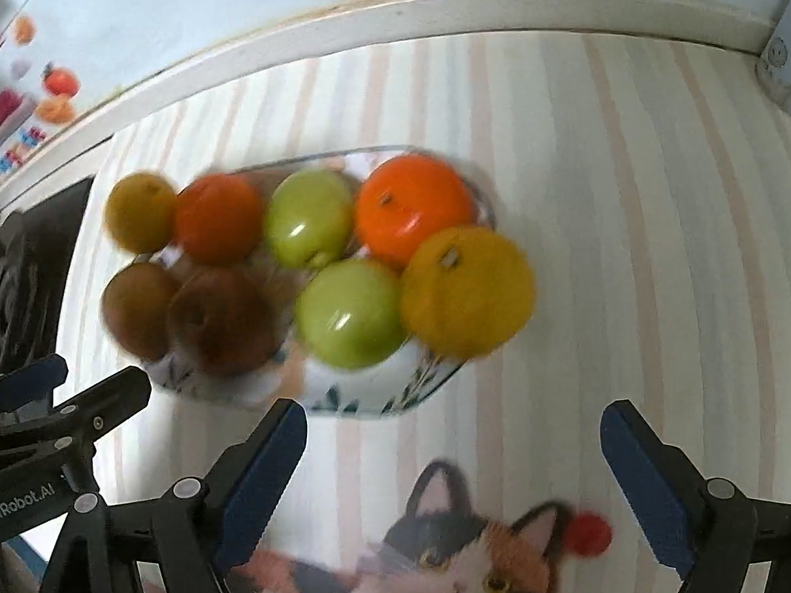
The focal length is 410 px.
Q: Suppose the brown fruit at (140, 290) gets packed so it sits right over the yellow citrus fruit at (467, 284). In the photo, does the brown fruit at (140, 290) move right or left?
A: right
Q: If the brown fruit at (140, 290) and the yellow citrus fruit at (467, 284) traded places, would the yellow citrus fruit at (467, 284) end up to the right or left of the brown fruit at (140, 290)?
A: left
